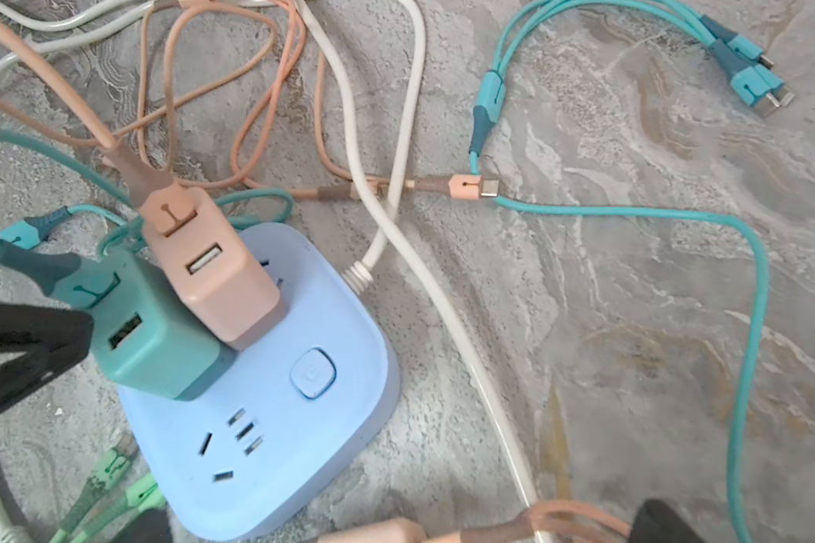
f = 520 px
Seen from the camera, would moving rightward make the gripper's sideways miss of the pink plug located at x=214, y=281 worse?
a. no
b. yes
b
To pan the camera from the blue socket located at x=295, y=427 toward the teal plug located at x=150, y=337, which way should it not turn, left or right?
a. right
b. left
a
In the camera view, does sliding the blue socket located at x=295, y=427 toward the teal plug located at x=150, y=337 mean moving it left or right?
a. left
b. right
a
Cropping in from just one edge, from which edge, bottom or top, would the blue socket located at x=295, y=427 survive longer than the pink plug located at x=214, y=281?
a. top
b. bottom
a
Sideways bump of the pink plug located at x=214, y=281 with the gripper: leading edge is left or right, camera view?
a. left
b. right
a
